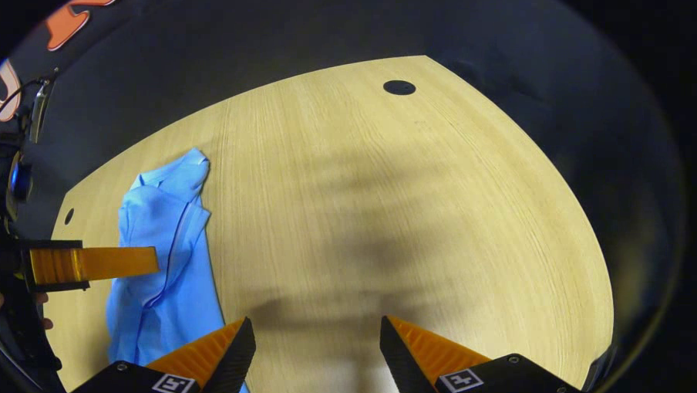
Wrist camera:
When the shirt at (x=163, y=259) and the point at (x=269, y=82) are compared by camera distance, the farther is the point at (x=269, y=82).
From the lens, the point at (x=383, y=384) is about 15 centimetres away.
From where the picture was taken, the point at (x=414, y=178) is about 27 centimetres away.
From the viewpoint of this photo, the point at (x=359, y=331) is 18 centimetres away.
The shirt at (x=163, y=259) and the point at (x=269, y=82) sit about 43 centimetres from each other.
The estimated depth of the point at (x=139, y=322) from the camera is 18 centimetres.
